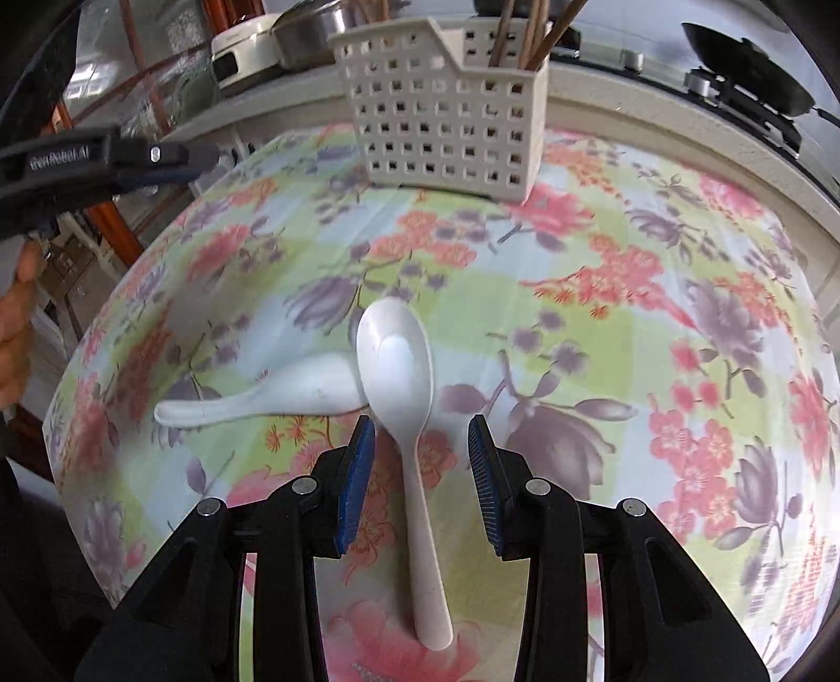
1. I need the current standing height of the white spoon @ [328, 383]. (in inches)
approx. 0.6 inches
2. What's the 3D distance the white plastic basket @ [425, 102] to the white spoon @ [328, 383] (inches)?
approx. 7.7 inches
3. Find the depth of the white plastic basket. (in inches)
approx. 7.0 inches
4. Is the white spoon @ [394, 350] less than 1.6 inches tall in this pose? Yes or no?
yes
